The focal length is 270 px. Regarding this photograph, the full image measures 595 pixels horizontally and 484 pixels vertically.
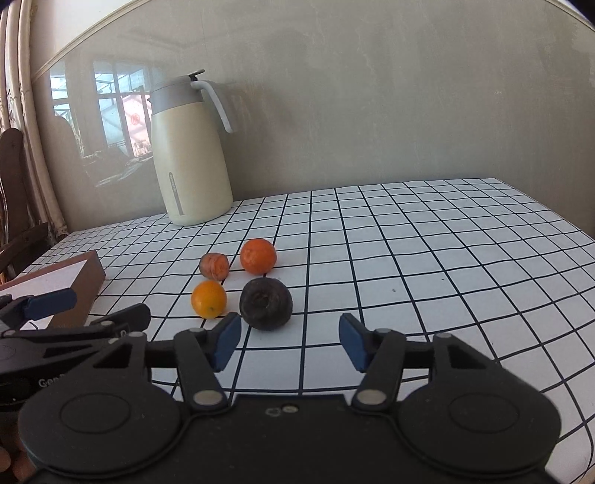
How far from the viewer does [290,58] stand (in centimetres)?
45.0

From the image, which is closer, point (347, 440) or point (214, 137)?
point (347, 440)

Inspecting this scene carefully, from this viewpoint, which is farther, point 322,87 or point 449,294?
point 322,87

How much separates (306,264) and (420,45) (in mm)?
506

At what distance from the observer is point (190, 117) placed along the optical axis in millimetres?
410

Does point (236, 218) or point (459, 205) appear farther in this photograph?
point (236, 218)

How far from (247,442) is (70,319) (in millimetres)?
299

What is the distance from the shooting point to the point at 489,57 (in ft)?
1.23

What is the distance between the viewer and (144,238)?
1.553 feet

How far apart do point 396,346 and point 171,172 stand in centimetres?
45.6

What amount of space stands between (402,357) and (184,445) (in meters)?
0.06

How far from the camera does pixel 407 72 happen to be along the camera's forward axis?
1.425 ft

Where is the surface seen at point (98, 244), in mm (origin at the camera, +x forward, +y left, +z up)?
(497, 418, 18)

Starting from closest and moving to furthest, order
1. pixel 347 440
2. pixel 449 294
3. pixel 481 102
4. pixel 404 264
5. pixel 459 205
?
pixel 347 440 < pixel 449 294 < pixel 404 264 < pixel 459 205 < pixel 481 102

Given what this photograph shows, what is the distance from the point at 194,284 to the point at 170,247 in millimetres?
145

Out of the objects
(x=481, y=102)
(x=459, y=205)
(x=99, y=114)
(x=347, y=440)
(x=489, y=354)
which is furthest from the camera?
(x=99, y=114)

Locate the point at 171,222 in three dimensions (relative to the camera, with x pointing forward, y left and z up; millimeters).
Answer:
(524, 243, 62)

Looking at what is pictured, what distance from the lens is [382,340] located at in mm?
89

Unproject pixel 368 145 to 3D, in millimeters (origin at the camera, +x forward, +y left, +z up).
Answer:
(518, -156, 217)

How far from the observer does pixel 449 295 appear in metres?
0.22

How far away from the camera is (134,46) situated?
436mm

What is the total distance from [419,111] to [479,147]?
167 millimetres

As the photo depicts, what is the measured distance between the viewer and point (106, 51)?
0.44 m
